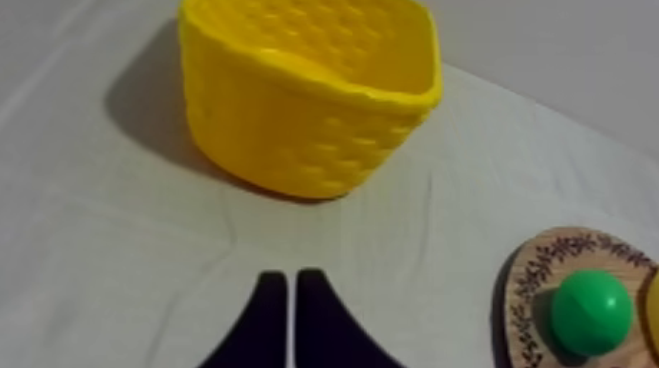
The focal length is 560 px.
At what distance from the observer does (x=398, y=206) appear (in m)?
0.464

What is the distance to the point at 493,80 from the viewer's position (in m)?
0.719

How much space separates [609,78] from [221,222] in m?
0.591

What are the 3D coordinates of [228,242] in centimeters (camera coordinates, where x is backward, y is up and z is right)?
(-36.9, -4.0, -6.8)

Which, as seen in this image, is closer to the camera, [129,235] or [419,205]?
[129,235]

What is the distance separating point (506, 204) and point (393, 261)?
178 millimetres

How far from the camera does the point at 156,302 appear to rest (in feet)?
1.016

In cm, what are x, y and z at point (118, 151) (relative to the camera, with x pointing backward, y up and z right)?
(-39.9, 2.5, -16.0)

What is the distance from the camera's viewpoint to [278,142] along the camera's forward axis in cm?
37.6

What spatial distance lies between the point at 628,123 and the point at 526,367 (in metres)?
0.523

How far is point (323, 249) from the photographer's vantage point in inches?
15.54

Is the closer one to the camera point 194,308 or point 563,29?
point 194,308

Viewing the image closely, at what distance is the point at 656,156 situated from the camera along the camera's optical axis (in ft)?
2.498

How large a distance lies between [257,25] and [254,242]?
24.8 cm

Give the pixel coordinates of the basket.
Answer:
(302,65)

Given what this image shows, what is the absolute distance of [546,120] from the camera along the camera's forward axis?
0.719 m

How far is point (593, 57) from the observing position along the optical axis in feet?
2.228
